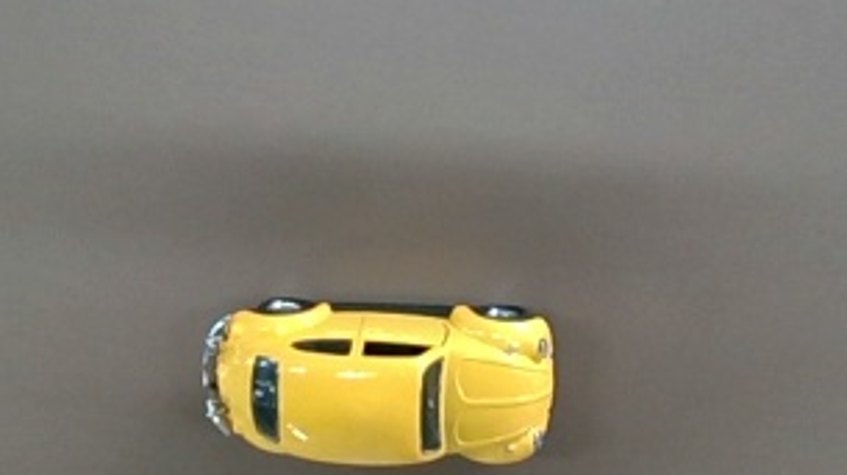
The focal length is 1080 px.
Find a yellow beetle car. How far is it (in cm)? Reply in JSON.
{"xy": [373, 381], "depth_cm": 31.5}
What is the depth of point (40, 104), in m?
0.337
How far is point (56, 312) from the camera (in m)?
0.352
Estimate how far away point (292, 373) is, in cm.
31.8
